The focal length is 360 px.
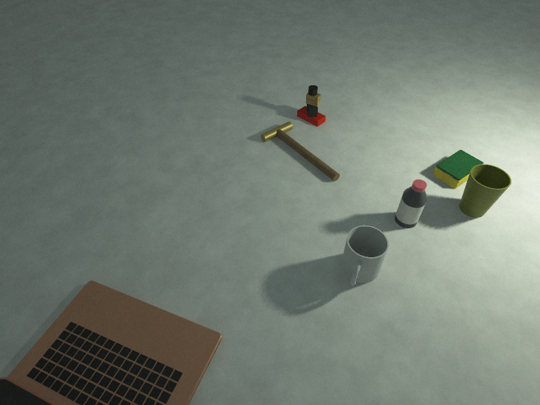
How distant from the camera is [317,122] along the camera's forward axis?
1.167 meters

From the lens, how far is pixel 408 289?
0.768 meters

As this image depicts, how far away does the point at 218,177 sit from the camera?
3.362 ft

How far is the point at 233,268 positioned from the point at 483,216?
2.101 feet

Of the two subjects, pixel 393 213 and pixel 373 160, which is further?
pixel 373 160

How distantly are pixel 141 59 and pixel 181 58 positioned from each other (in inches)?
6.82

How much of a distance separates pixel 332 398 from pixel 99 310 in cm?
49.1

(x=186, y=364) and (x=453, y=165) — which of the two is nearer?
(x=186, y=364)

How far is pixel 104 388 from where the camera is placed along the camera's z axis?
25.09 inches

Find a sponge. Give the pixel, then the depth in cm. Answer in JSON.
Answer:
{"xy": [456, 168], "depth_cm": 97.0}

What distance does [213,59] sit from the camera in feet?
5.027

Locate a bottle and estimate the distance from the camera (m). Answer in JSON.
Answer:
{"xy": [411, 204], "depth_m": 0.824}

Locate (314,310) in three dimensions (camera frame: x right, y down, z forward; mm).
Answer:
(91, 224, 741)

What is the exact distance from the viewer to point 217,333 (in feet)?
2.299

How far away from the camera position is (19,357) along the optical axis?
0.690 metres

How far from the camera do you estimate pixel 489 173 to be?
87.6 cm

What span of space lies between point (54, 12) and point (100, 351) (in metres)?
2.035

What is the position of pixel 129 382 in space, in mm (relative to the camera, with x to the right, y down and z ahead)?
(-251, 323, 642)

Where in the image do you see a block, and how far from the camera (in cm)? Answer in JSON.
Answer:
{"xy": [311, 111], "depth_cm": 116.0}

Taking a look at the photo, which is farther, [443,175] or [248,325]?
[443,175]
